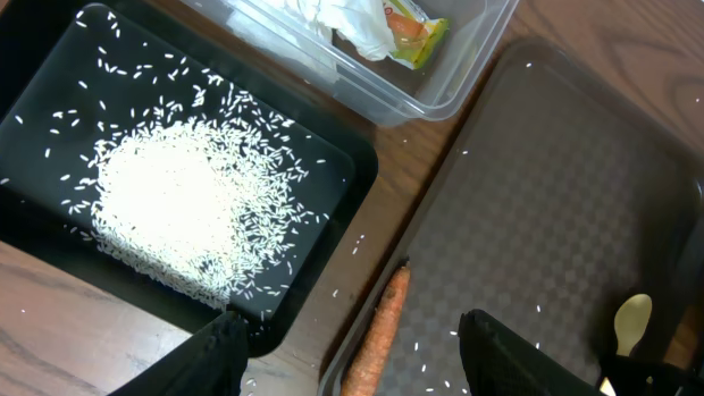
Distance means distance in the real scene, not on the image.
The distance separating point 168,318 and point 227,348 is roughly 21.0 cm.
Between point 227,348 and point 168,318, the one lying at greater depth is point 168,318.
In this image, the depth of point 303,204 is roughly 31.2 cm.
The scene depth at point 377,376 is 29.9 cm.
